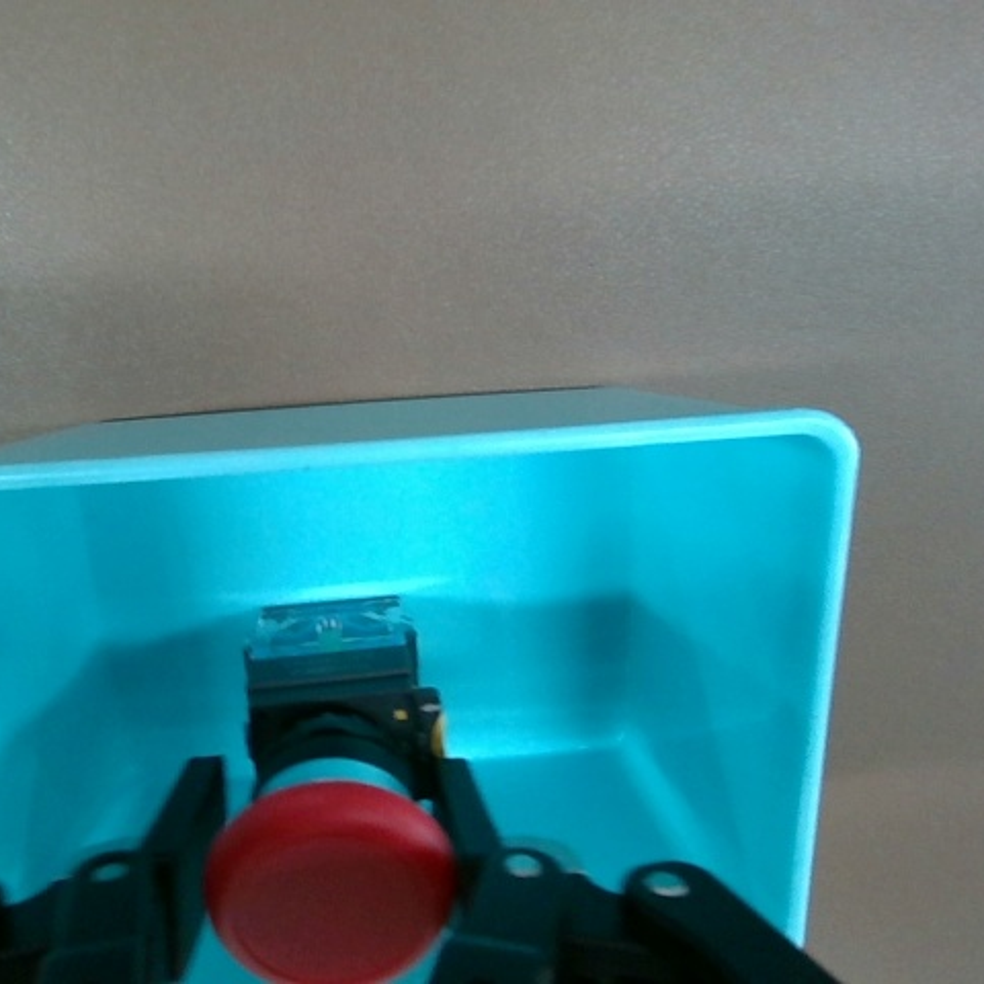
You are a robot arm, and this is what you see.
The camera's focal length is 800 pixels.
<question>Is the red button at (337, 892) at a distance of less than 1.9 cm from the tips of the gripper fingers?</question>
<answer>No</answer>
